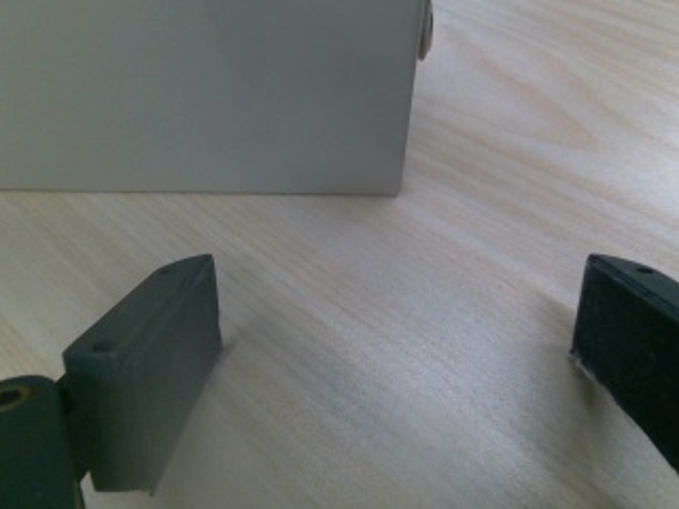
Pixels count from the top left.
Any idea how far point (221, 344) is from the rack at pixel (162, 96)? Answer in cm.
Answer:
Approximately 6.0 centimetres
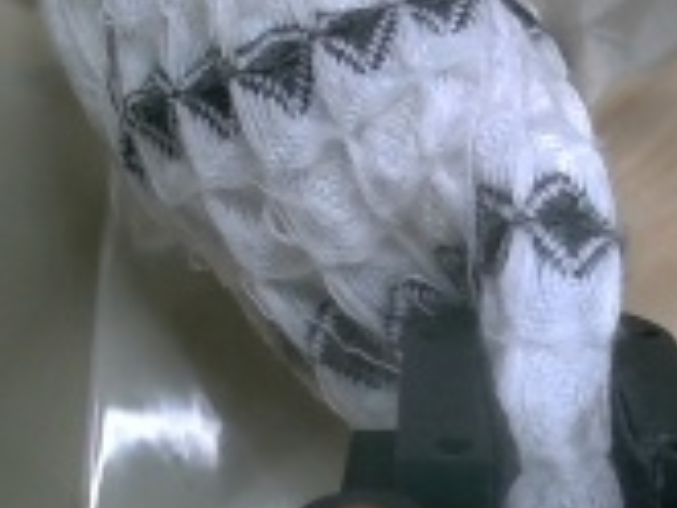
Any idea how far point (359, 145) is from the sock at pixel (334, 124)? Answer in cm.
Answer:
Approximately 0.4 centimetres
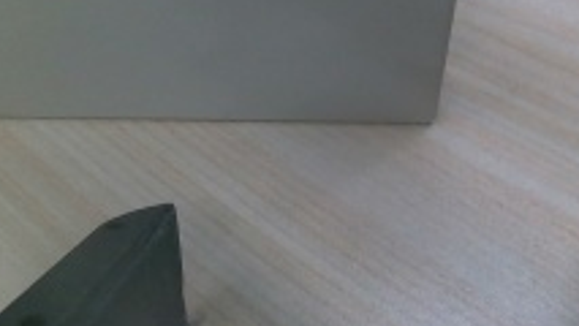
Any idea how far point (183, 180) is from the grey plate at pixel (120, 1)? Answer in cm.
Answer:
Approximately 3.6 centimetres
